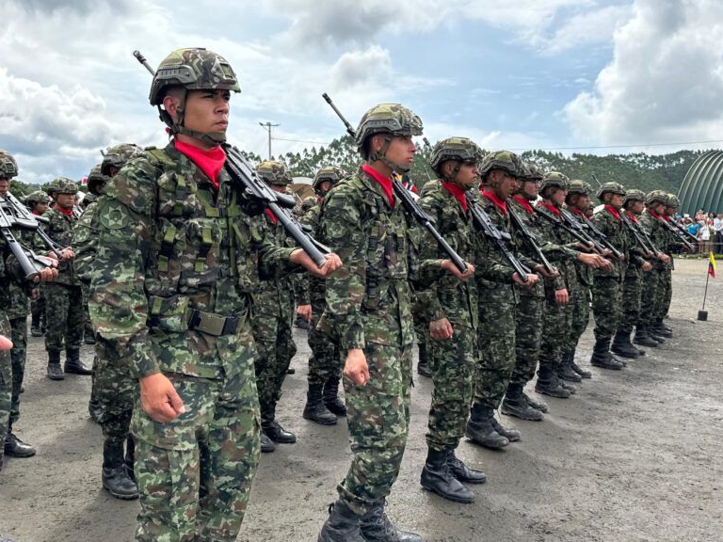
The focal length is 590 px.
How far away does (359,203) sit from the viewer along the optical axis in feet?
11.5

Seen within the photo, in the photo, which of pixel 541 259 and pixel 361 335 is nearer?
pixel 361 335

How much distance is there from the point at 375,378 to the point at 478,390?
220cm

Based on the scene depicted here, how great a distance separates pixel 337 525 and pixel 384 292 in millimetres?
1375

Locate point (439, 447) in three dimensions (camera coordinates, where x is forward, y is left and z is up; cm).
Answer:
(429, -56, -127)

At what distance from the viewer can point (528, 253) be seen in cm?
664

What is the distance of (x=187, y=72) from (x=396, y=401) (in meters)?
2.03

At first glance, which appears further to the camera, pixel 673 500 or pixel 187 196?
pixel 673 500

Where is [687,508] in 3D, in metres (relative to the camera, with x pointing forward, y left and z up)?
(4.26, -2.30, -1.68)

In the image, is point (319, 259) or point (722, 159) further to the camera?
point (722, 159)

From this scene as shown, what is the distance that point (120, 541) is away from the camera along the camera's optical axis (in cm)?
354

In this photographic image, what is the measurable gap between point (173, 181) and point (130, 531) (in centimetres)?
242

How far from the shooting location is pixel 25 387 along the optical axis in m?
7.01

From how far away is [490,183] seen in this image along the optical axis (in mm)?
5727

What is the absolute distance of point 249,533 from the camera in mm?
3687

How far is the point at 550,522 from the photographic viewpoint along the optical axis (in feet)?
13.1

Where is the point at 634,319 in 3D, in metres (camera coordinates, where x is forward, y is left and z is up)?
(9.46, -4.29, -0.76)

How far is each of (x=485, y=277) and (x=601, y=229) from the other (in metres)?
4.90

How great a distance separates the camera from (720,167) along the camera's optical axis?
4258 centimetres

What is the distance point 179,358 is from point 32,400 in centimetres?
508

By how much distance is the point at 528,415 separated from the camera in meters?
6.17

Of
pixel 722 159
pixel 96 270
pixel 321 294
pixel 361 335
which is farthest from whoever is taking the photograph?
pixel 722 159

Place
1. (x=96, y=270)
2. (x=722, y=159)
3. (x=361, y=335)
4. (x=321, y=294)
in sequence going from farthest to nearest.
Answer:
(x=722, y=159) → (x=321, y=294) → (x=361, y=335) → (x=96, y=270)
